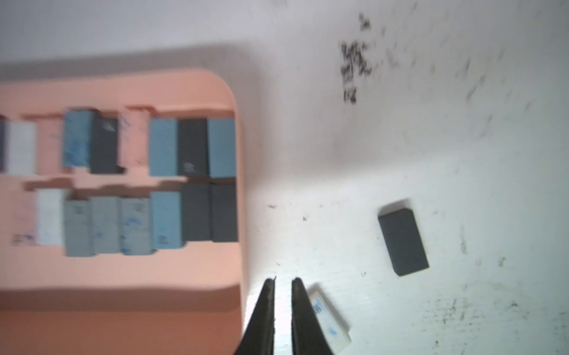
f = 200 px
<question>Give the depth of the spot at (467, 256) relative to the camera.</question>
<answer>Approx. 6.4 inches.</answer>
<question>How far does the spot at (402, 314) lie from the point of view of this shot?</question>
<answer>Approx. 6.5 inches.</answer>
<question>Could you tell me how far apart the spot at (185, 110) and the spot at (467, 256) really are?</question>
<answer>Approx. 10.0 inches.</answer>
